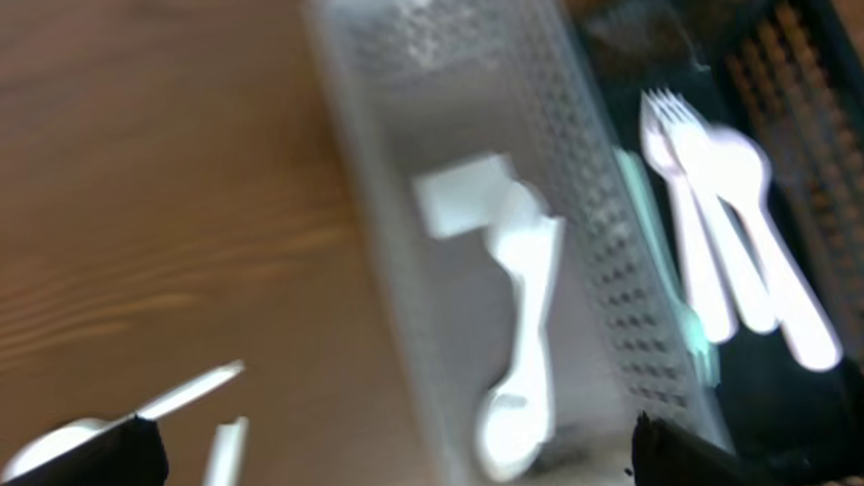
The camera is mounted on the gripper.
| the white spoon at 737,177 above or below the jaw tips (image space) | above |
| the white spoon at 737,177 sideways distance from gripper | right: 0.215 meters |
